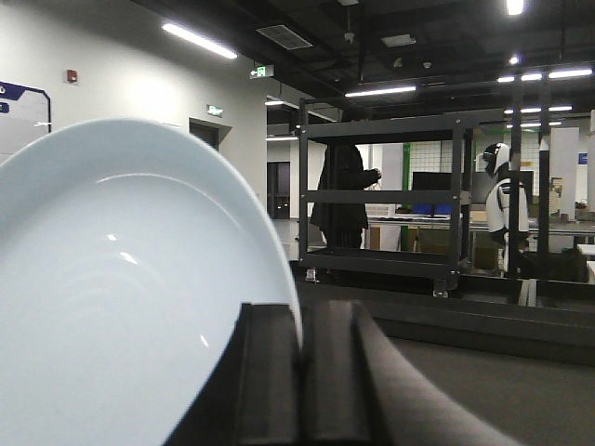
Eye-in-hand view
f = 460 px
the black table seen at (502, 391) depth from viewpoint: 884 millimetres.
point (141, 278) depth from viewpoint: 170 millimetres.
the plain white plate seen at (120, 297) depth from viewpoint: 170 millimetres.
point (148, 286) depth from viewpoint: 169 millimetres.
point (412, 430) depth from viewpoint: 67 millimetres.
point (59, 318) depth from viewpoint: 170 millimetres.
